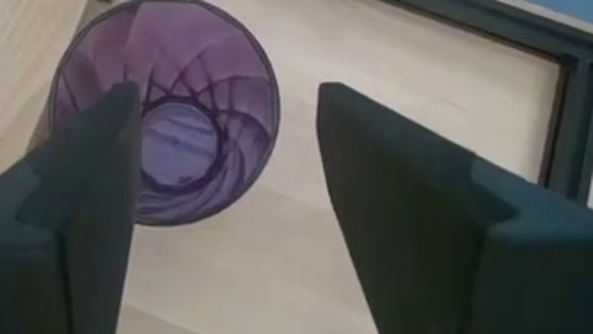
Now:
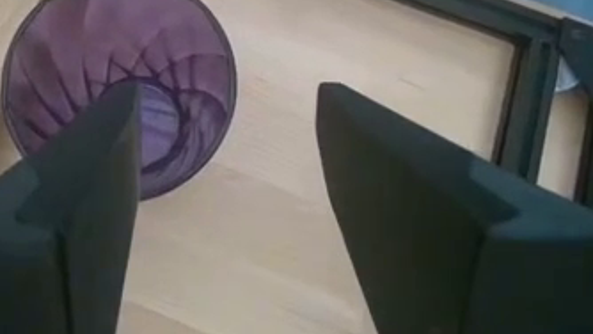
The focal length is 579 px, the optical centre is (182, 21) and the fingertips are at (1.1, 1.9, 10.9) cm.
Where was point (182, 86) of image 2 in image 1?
[220, 106]
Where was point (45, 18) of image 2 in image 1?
[90, 41]
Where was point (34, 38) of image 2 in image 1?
[79, 59]
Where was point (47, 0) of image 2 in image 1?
[93, 24]
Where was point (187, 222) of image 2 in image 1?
[226, 243]
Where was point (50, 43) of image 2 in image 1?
[93, 64]
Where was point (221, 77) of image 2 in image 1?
[262, 99]
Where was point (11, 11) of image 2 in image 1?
[53, 31]
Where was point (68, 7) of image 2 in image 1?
[112, 30]
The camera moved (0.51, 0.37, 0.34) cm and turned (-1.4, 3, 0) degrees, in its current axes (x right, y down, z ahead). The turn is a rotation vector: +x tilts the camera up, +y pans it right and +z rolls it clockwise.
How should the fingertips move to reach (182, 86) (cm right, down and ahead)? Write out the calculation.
Match in image 1: (220, 106)
Lens distortion: small
Without the rotation = (220, 106) rotated by (1.4, -3, 0) degrees = (190, 91)
Parallax in x = 190 - 182 = 8 px, too small to triangulate
Depth ≈ 24.3 cm
Right of the camera = (x - centre x) × depth / focal length = (182 - 182) × 24.3 / 579 = 0.0 cm
Down from the camera = (y - centre y) × depth / focal length = (86 - 21) × 24.3 / 579 = 2.7 cm
Offset = (right, down, depth) - fingertips = (0.0, 2.7, 24.3) - (1.1, 1.9, 10.9) = (-1.1, 0.8, 13.4) cm
Would closing now pinch that exact spot? no
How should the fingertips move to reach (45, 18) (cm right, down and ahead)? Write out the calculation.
Match in image 1: (90, 41)
Lens distortion: small
Without the rotation = (90, 41) rotated by (1.4, -3, 0) degrees = (59, 27)
Parallax in x = 59 - 45 = 14 px
Pixels from centre = 59 - 182 = -123 px
Depth = (focal length × move right - pixels from centre × move ahead) / parallax = (579 × 0.51 - (-123) × 0.34) / 14 = (295.29 - (-41.82)) / 14 = 337.11 / 14 = 24.1 cm
Right of the camera = (x - centre x) × depth / focal length = (45 - 182) × 24.1 / 579 = -5.7 cm
Down from the camera = (y - centre y) × depth / focal length = (18 - 21) × 24.1 / 579 = -0.1 cm
Offset = (right, down, depth) - fingertips = (-5.7, -0.1, 24.1) - (1.1, 1.9, 10.9) = (-6.8, -2.0, 13.2) cm
Would closing now pinch that exact spot? no
